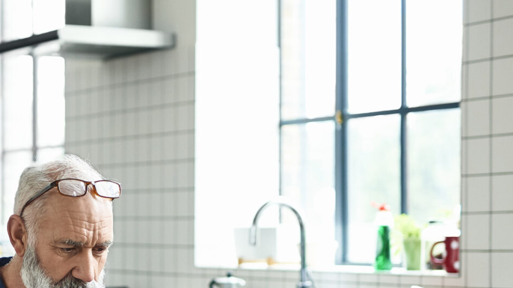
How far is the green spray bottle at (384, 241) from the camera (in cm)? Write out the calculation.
Opposite edges: (383, 203), (383, 270)
Actual size ≈ 21.6 cm
Apparent size = 270 − 203 = 67 px
Focal length ≈ 1130 px
Depth = focal length × actual size ÷ apparent size = 1130 × 21.6 ÷ 67 = 364.3 cm
